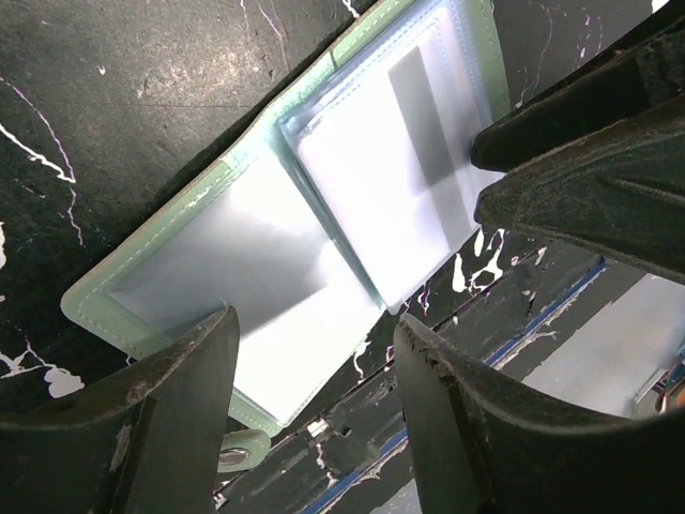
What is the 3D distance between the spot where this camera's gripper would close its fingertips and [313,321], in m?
0.02

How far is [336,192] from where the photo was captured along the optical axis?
14.3 cm

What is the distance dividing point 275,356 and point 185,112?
0.09 metres

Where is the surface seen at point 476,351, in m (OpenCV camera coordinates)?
(0.082, 0.059, 0.289)

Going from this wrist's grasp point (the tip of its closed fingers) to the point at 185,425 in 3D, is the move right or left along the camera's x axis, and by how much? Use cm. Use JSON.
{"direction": "left", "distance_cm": 2.1}

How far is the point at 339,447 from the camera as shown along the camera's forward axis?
239 mm

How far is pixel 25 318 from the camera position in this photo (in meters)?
0.11

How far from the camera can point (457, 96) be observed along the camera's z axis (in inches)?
6.11

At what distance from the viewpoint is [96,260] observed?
11.8 centimetres

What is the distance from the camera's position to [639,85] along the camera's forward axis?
0.15 m

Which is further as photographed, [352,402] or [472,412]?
[352,402]

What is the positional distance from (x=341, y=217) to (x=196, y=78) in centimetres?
6.0

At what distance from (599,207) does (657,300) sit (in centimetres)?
44.2

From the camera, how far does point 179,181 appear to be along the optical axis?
12.3cm

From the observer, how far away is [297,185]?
0.14 m

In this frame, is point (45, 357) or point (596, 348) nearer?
point (45, 357)

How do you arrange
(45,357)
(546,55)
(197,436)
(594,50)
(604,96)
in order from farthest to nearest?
(594,50) → (546,55) → (604,96) → (45,357) → (197,436)

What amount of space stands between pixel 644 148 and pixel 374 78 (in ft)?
0.24

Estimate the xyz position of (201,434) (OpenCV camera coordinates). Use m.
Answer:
(-0.032, 0.040, 0.103)

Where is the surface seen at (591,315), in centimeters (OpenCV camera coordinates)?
(20.1, 4.7, 38.2)

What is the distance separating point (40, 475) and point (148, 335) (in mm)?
92

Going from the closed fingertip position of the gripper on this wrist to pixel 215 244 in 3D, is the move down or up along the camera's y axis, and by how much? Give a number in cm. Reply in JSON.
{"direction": "up", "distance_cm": 2.3}

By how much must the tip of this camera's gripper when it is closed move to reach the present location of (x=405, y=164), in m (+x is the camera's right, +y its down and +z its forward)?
(0.030, -0.050, 0.005)

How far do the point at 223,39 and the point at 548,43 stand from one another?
0.475 feet

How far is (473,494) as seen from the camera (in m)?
0.07

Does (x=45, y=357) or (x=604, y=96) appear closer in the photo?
(x=45, y=357)

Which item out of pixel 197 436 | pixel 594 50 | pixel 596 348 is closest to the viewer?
pixel 197 436
